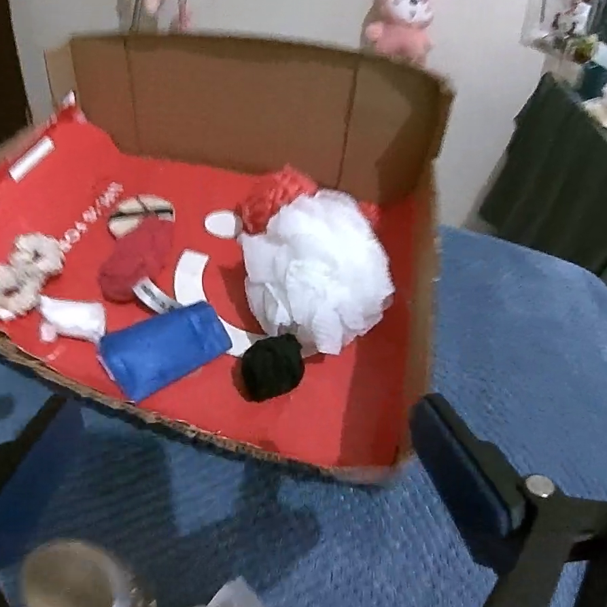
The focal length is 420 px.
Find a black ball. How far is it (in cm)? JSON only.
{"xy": [272, 368], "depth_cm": 22.4}
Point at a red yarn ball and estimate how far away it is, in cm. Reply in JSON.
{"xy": [136, 266], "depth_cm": 26.5}
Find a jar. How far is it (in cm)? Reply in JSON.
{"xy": [75, 585], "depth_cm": 10.7}
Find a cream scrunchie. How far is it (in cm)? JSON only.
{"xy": [24, 276], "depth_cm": 27.4}
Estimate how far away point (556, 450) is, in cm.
20.6
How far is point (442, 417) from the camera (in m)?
0.091
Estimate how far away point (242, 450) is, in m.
0.178
